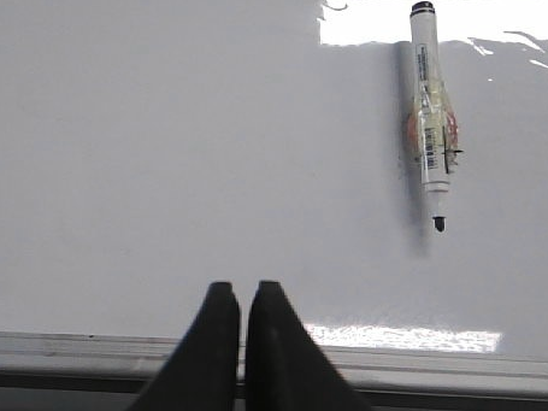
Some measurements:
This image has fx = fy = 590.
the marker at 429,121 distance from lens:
0.34 meters.
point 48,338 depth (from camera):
0.32 meters.
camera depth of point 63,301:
0.33 meters.
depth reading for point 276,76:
0.37 meters.
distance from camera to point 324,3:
0.38 meters.
